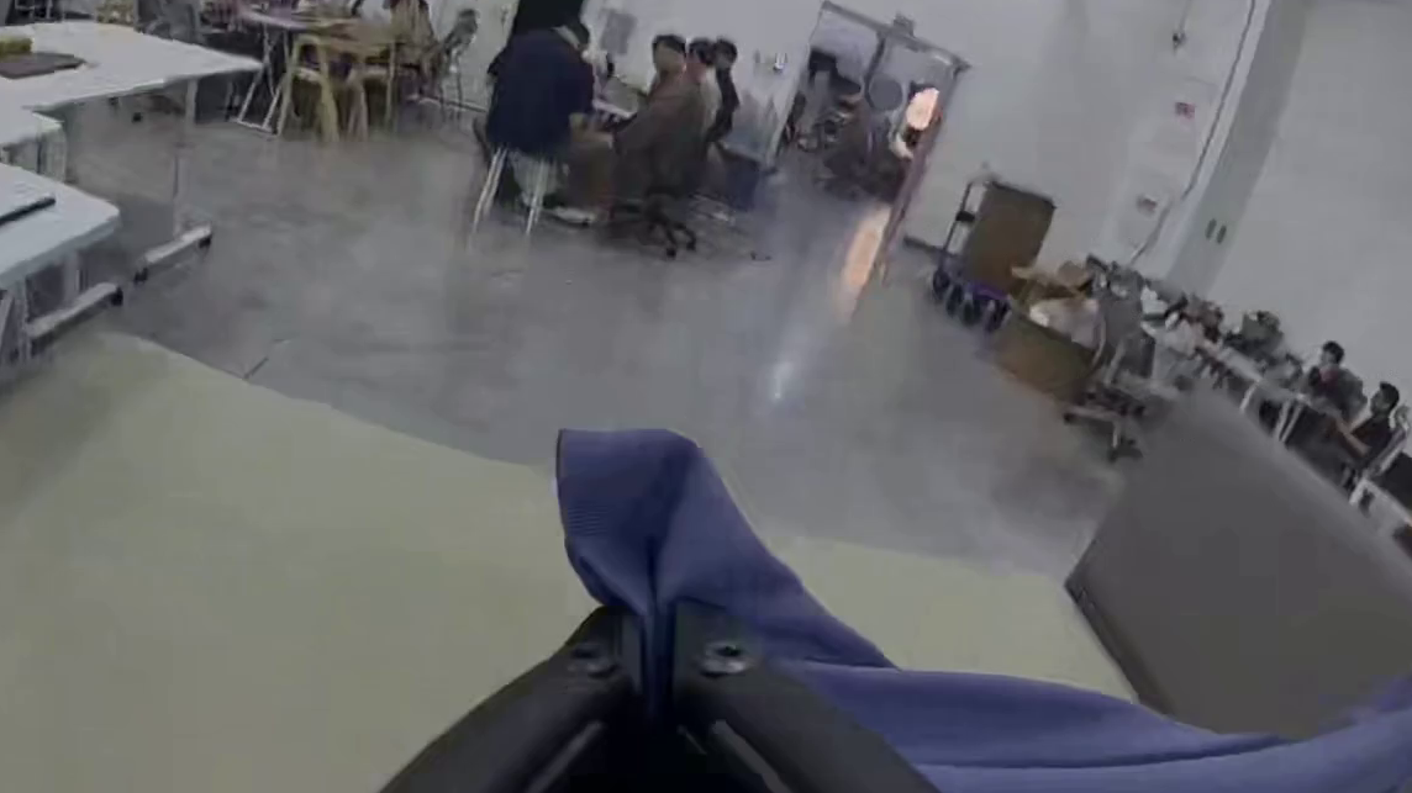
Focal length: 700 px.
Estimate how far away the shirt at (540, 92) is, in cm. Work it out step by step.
True size: about 63.2 cm
Endpoints: (533, 154), (549, 28)
Size in the image = sqrt((549 - 533)^2 + (154 - 28)^2) = 127 px
Distance from the camera = focal length * true size / size in the image = 700 * 63.2 / 127 = 348.3 cm
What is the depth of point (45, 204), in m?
0.878
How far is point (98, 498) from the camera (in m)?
0.732
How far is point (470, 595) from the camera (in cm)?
85.9
